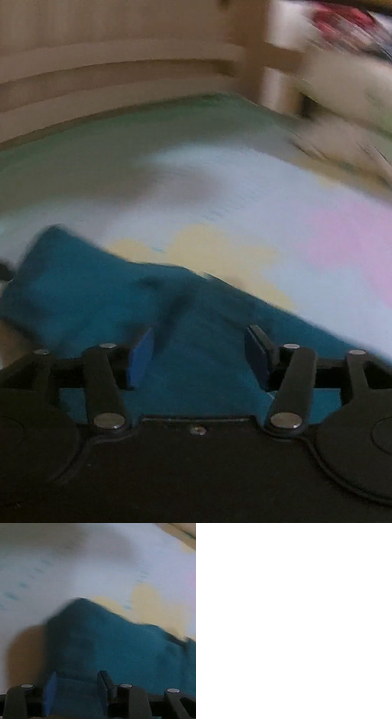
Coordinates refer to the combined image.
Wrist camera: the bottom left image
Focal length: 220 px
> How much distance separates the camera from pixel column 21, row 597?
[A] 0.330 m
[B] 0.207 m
[A]
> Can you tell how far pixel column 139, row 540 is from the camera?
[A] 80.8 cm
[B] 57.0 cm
[B]
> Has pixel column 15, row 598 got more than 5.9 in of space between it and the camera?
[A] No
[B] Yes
[B]
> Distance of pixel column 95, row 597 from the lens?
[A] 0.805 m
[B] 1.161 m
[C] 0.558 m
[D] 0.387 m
[D]
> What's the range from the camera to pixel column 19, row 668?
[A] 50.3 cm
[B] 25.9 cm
[B]
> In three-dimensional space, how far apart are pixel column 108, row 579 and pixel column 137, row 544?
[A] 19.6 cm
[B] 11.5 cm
[A]
